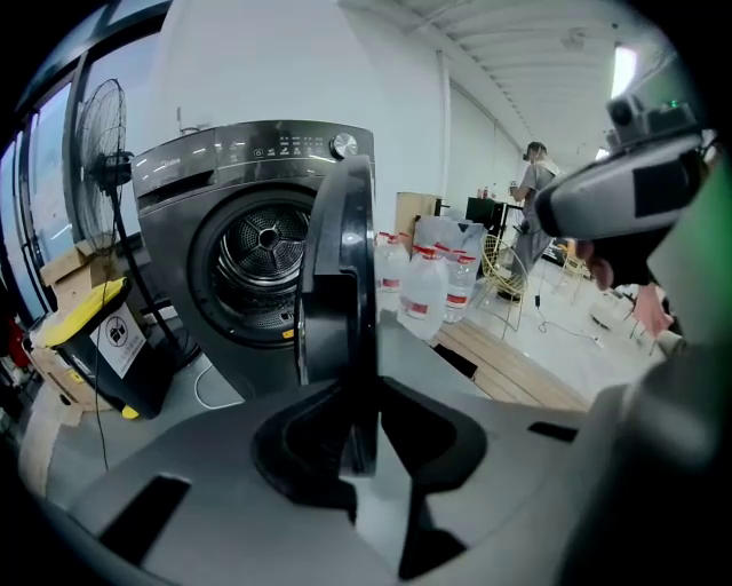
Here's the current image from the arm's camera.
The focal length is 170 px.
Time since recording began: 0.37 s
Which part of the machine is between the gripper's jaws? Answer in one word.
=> Door
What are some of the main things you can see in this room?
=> Front-loading machine, fan, bin, water jugs, chairs, person
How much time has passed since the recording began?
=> 0.37 s
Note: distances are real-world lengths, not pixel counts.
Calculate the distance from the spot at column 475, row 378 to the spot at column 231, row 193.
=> Estimated: 45.4 inches.
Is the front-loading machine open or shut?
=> Open
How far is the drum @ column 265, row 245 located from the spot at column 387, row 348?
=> Around 31.1 inches, point to point.
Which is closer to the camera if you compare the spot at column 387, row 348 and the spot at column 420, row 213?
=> It's the spot at column 387, row 348.
